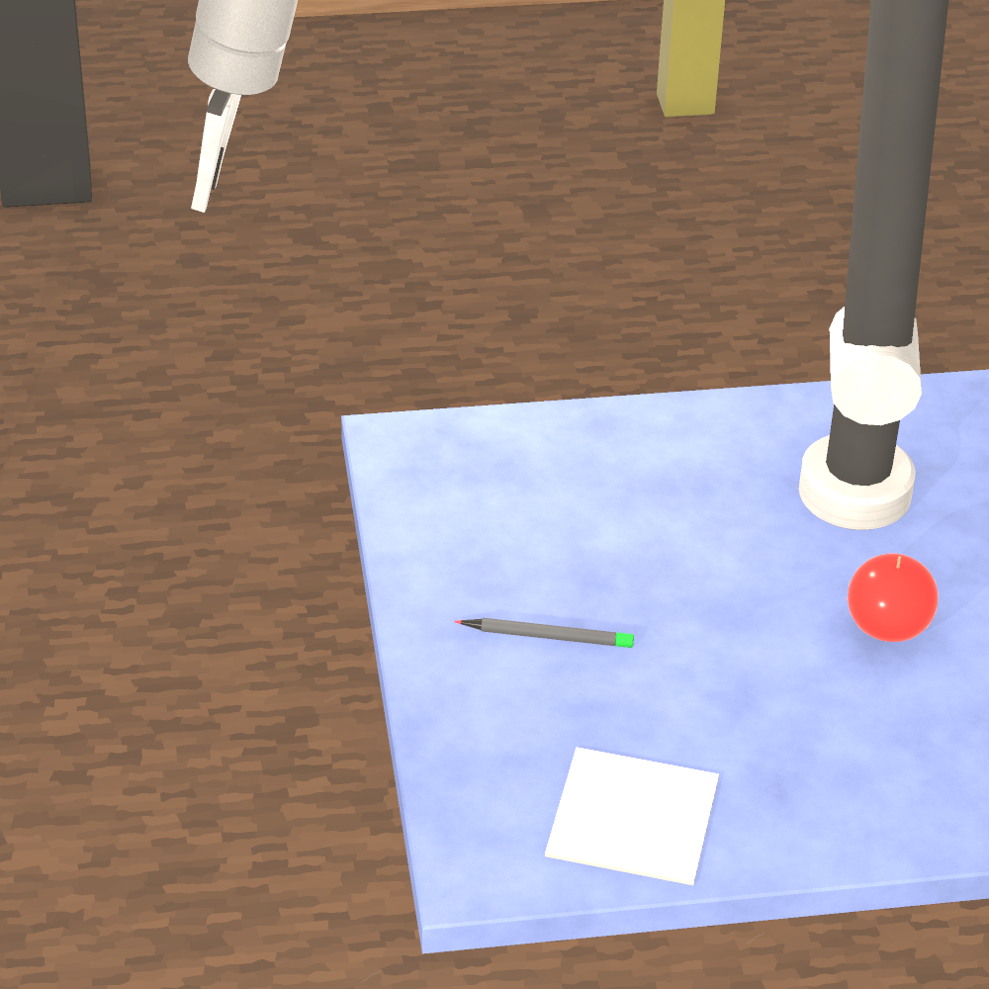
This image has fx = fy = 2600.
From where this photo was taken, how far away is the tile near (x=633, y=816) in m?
Along the camera's viewing axis, the tile near (x=633, y=816) is 1.91m out.
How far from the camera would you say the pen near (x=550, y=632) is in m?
The range from the camera to the pen near (x=550, y=632) is 2.05m.
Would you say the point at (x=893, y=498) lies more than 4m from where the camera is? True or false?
false
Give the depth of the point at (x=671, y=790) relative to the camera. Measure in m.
The point at (x=671, y=790) is at a depth of 1.93m.
